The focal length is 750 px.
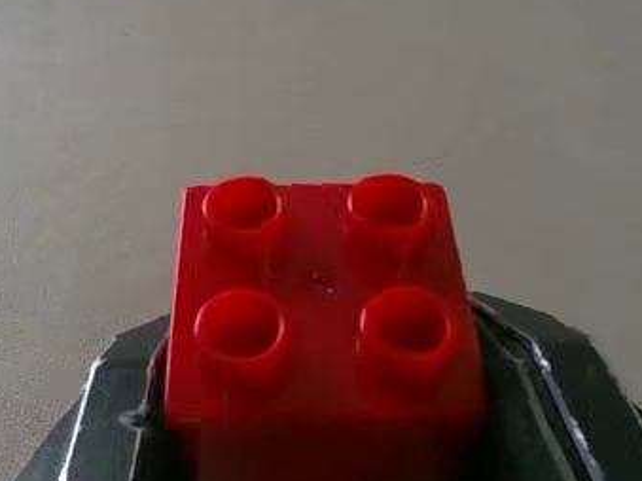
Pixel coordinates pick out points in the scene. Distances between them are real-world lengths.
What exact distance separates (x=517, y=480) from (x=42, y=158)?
0.107m

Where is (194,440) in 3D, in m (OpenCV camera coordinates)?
(-0.012, 0.019, 0.070)

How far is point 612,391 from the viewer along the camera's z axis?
0.225 feet

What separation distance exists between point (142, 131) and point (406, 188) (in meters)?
0.078

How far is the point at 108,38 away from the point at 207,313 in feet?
0.381

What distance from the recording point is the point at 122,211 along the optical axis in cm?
13.0

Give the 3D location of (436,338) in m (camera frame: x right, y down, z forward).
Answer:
(0.011, 0.009, 0.072)

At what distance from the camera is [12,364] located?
107mm

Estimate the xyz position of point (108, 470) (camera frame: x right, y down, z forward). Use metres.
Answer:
(-0.018, 0.019, 0.061)

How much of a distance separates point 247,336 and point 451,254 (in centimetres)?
2.5

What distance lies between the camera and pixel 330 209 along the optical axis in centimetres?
8.5

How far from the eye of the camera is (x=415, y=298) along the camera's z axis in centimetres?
7.2

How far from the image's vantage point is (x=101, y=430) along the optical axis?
0.212 ft

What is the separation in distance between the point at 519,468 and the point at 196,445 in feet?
0.097

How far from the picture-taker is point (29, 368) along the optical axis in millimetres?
107

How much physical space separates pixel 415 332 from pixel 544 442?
0.049 ft

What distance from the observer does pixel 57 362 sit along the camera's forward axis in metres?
0.109

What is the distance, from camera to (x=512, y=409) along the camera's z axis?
0.069m
